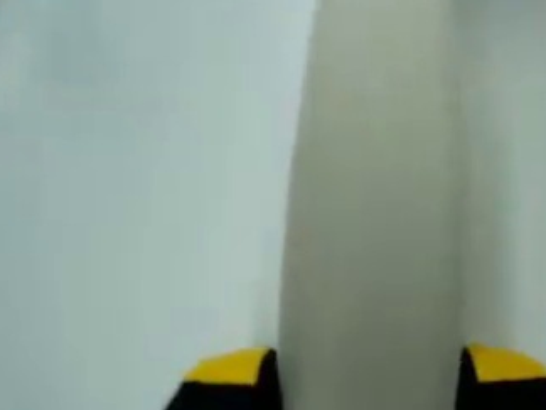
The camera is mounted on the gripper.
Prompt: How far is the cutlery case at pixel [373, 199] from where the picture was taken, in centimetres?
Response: Maybe 9.6 cm.

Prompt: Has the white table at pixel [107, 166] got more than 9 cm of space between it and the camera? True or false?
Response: True

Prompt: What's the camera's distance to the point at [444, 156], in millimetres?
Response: About 96 mm.

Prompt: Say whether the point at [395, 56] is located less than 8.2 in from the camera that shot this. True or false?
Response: True

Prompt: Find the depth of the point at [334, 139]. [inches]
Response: It's 4.2 in away.

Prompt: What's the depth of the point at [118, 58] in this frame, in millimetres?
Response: 192 mm from the camera.

